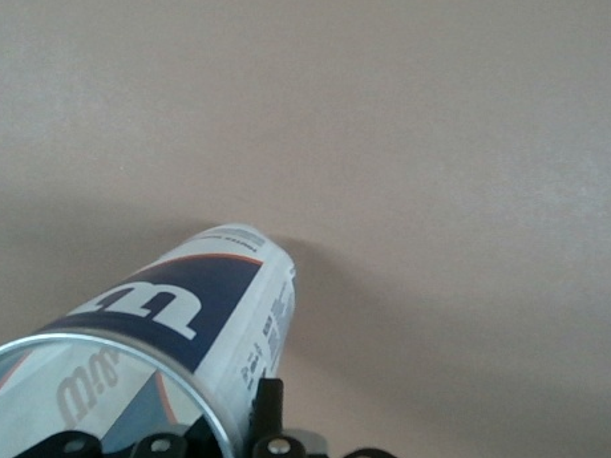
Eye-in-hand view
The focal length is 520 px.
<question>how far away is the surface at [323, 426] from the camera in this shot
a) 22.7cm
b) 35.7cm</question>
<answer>b</answer>
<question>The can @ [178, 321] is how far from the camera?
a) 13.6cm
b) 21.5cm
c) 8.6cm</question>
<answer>a</answer>
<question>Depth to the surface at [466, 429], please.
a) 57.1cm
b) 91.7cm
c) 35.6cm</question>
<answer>c</answer>
